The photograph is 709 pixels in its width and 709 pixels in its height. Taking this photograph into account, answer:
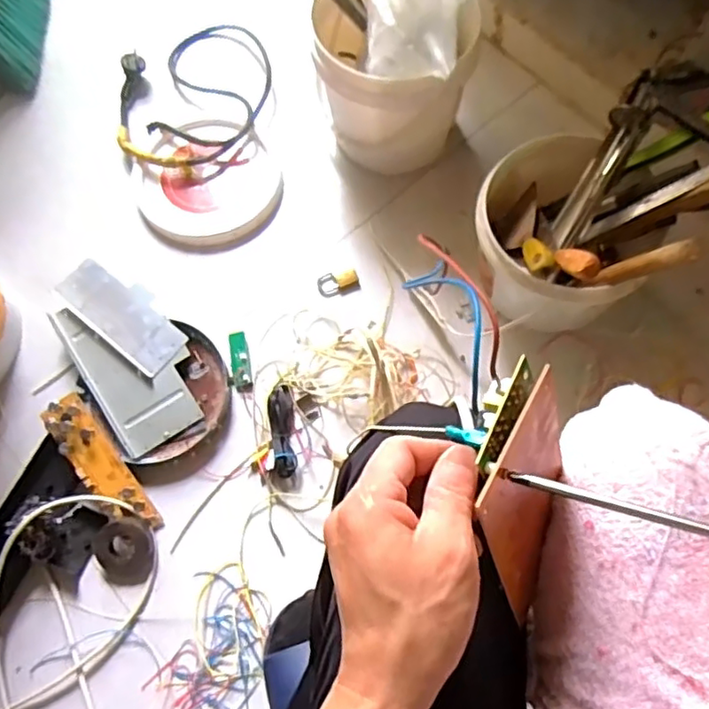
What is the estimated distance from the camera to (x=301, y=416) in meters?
0.850

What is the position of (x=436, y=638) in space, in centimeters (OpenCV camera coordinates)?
(3.6, 12.4, 27.0)

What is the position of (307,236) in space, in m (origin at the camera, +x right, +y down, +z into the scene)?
(-0.071, -0.178, 0.952)

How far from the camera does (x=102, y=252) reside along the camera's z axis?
3.054 feet

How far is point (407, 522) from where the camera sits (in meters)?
0.296

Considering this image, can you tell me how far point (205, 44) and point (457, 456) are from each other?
0.972m

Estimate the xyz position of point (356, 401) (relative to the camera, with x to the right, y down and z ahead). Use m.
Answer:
(0.003, 0.063, 0.844)

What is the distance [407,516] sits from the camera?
0.297m

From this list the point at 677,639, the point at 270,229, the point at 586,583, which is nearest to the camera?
the point at 677,639

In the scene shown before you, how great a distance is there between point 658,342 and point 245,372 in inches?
22.73

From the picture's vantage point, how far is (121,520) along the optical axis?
794 mm

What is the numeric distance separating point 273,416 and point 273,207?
334 mm

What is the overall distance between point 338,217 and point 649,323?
47.9 centimetres

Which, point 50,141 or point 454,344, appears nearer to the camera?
point 454,344

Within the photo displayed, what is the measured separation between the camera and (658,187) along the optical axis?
73.8 cm

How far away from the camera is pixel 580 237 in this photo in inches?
30.23

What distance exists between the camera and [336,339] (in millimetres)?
883

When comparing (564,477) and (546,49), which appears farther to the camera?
(546,49)

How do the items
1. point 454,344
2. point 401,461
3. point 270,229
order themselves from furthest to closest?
point 270,229 → point 454,344 → point 401,461

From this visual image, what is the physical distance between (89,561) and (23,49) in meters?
0.820

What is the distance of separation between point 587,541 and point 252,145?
80.9 cm

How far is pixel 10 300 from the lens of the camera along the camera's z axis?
902 millimetres
